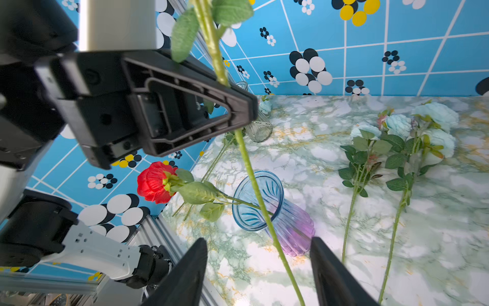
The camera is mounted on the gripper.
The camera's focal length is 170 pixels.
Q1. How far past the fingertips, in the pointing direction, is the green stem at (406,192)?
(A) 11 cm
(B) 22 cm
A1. (B) 22 cm

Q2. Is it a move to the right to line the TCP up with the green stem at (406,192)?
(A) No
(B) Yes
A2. (B) Yes

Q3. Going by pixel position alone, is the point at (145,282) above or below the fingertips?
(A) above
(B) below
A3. (B) below

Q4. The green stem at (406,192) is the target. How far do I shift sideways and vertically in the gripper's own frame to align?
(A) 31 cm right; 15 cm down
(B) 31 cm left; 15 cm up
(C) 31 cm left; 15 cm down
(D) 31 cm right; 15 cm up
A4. (A) 31 cm right; 15 cm down

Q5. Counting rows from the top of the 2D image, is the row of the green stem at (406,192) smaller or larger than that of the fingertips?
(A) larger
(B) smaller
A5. (B) smaller

